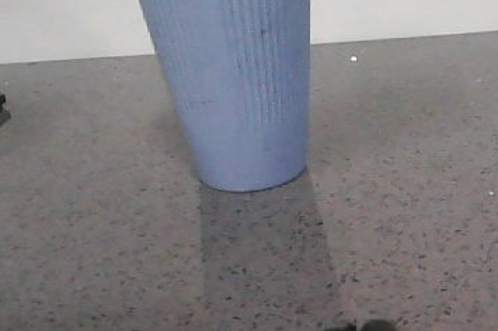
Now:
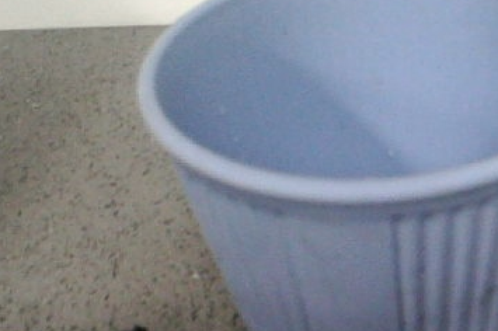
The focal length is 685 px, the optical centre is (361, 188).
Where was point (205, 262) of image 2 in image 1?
[149, 138]
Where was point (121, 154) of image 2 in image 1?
[94, 106]
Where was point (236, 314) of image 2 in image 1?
[167, 152]
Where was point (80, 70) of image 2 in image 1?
[64, 75]
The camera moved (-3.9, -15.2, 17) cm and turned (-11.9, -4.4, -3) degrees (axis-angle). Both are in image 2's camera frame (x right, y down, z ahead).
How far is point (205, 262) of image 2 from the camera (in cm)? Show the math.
Match in image 1: (149, 138)
Lens distortion: small
With the camera's turn undone = (149, 138) rotated by (11.9, 4.4, 3) degrees = (205, -17)
Disparity in y = -17 - 262 = -279 px
Pixels from centre = -17 - 188 = -205 px
Depth = (focal length * move down - pixels from centre * move ahead) / disparity = (685 * (-15.2) - (-205) * 17) / (-279) = (-10412 - (-3485)) / (-279) = -6927 / (-279) = 24.8 cm
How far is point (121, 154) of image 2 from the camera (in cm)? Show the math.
Match in image 1: (94, 106)
Lens distortion: small
With the camera's turn undone = (94, 106) rotated by (11.9, 4.4, 3) degrees = (150, -53)
Disparity in y = -53 - 154 = -207 px
Pixels from centre = -53 - 188 = -241 px
Depth = (focal length * move down - pixels from centre * move ahead) / disparity = (685 * (-15.2) - (-241) * 17) / (-207) = (-10412 - (-4097)) / (-207) = -6315 / (-207) = 30.5 cm
